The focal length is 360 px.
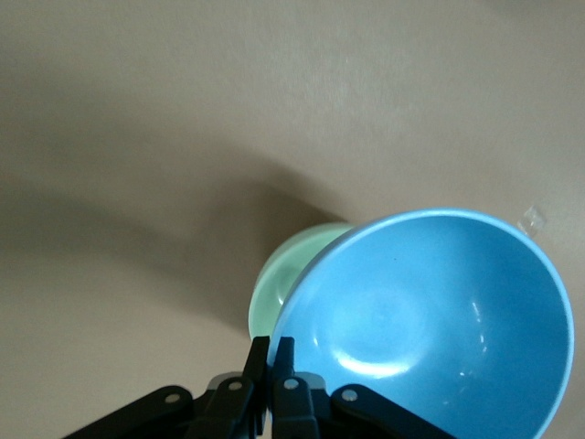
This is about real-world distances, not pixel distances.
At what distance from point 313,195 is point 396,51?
122 millimetres

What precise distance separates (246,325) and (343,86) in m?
0.213

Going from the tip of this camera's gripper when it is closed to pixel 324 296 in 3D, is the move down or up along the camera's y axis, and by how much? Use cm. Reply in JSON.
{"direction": "up", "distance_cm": 2.8}

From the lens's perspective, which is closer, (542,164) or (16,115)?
(16,115)

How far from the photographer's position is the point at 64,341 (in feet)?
0.928

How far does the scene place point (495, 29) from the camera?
0.878 feet

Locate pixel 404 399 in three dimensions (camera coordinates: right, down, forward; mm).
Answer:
(54, 87, 175)

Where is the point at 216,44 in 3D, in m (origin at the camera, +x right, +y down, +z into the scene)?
(-0.052, -0.118, 0.233)

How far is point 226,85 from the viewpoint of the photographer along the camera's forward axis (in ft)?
0.796

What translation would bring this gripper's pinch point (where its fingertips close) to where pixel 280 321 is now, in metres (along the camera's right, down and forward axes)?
(0.005, -0.025, -0.029)

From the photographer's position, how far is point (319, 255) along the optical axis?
0.449 ft

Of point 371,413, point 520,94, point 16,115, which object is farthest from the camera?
point 520,94

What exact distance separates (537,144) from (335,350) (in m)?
0.272

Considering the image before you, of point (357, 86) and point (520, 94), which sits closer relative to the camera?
point (357, 86)

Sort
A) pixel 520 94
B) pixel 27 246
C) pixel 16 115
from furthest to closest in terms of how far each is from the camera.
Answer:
pixel 520 94, pixel 27 246, pixel 16 115

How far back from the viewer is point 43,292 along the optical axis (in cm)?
26.5

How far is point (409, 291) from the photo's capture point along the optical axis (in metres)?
0.170

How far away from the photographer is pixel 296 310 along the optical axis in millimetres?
158

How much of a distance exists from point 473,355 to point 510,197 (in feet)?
0.695

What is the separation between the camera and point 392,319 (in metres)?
0.174

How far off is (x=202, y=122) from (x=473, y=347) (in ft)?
0.702

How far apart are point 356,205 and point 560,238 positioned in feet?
0.741

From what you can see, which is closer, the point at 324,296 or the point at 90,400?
the point at 324,296

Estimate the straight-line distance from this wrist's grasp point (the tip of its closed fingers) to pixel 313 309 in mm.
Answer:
29

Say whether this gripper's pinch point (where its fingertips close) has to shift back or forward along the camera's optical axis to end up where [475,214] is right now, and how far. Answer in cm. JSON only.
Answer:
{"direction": "back", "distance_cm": 3.1}

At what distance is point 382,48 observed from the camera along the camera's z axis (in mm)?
256

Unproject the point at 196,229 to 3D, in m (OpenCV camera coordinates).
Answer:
(-0.077, 0.004, 0.273)
